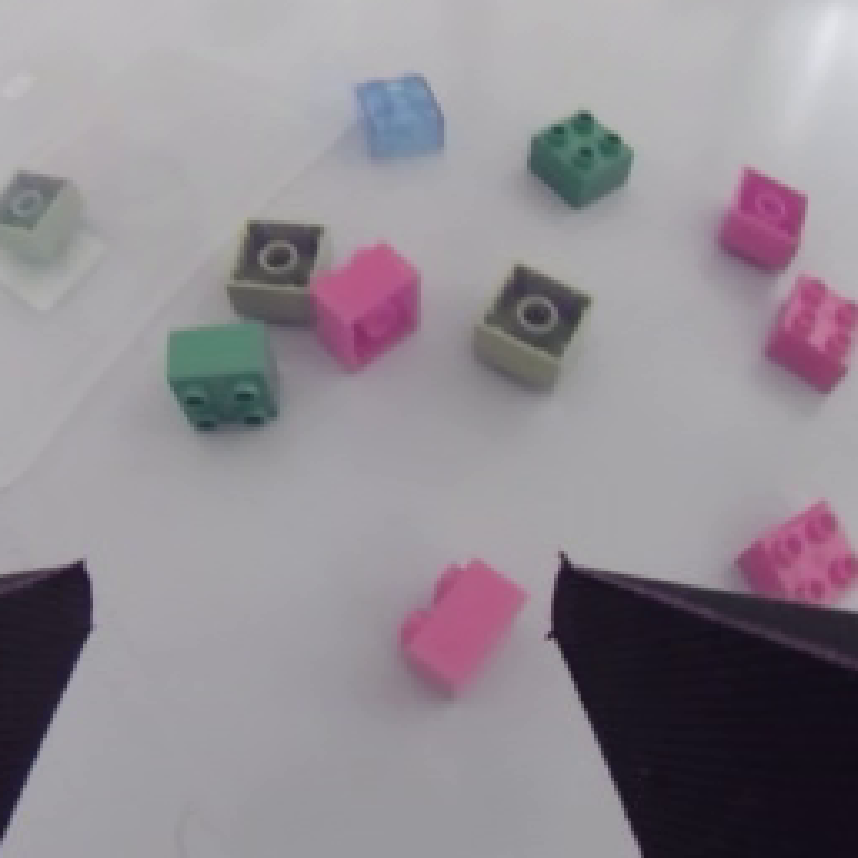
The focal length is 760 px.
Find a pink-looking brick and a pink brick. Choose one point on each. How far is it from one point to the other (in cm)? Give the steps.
Pink-looking brick: at (812, 338), depth: about 23.1 cm
Pink brick: at (459, 629), depth: about 18.8 cm
Difference across the image: about 16.3 cm
Depth difference = 23.1 - 18.8 = 4.3 cm
Straight-line distance = sqrt(difference across the image^2 + depth difference^2) = sqrt(16.3^2 + 4.3^2) = 16.9 cm
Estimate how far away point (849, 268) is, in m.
0.266
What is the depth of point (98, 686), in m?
0.218
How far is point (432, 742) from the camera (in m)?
0.202
